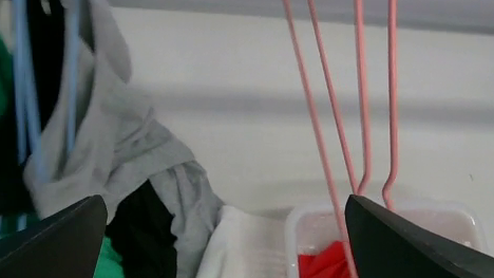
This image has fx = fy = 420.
<question>After the wrist spins the camera 360 degrees about its viewing axis, where does the gray garment at pixel column 125, row 149 appear, right or left?</question>
<answer>left</answer>
<question>Starting from the middle of the photo, should the arm slide right or left to avoid the gray garment at pixel column 125, row 149?</question>
<answer>right</answer>
